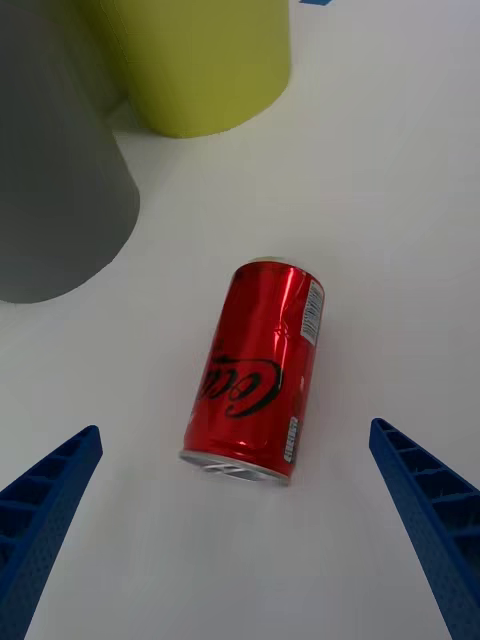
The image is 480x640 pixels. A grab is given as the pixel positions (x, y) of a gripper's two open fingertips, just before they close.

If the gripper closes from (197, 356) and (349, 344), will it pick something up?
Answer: Yes

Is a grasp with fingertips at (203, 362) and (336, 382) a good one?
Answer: Yes

